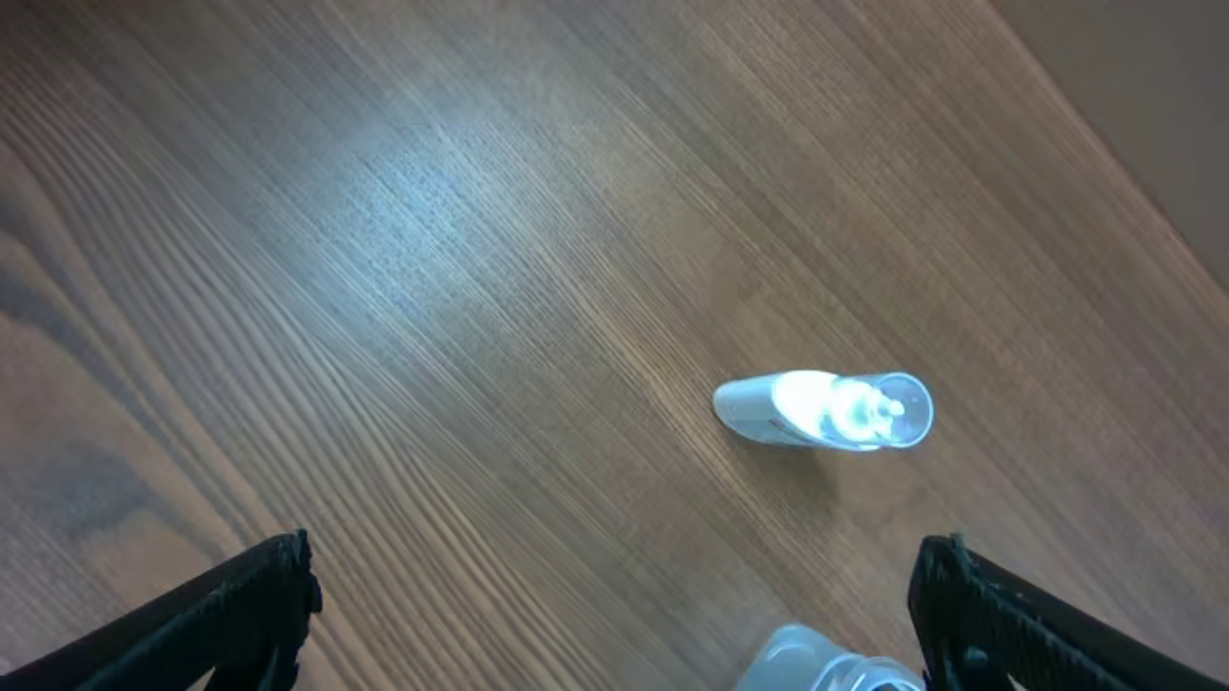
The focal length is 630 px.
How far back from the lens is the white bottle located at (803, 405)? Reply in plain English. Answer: The depth is 11.1 inches.
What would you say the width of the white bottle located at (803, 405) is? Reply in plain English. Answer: That'd be about 1.3 inches.
